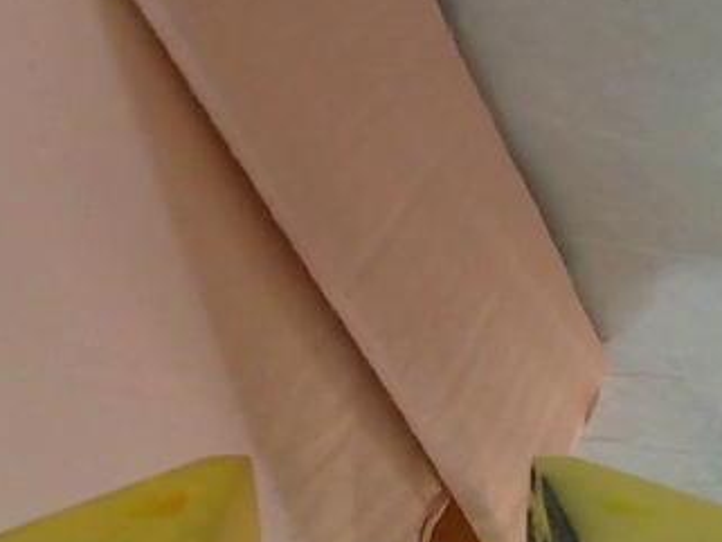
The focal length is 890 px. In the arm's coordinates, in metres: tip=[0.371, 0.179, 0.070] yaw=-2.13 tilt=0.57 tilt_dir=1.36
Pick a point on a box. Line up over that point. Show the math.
Box: at (140, 183)
Going straight down, the gripper lands at: (479, 369)
Error right in the picture ≈ -0.035 m
Error up in the picture ≈ 0.025 m
Picture right, in the arm's axes = (cos(yaw), sin(yaw)) = (cos(-2.13), sin(-2.13)) = (-0.531, -0.848)
Picture up, in the arm's axes = (-sin(yaw), cos(yaw)) = (0.848, -0.531)
Move = error right × picture right + error up × picture up = -0.035 × (-0.531, -0.848) + 0.025 × (0.848, -0.531) = (0.040, 0.016) m
Goal = tip + move = (0.371, 0.179) + (0.040, 0.016) = (0.411, 0.195) m
Length of the move = √(0.040² + 0.016²) = 0.043 m
Lined up to begin with (within 0.02 m)? 0.043 ≥ 0.02, so no
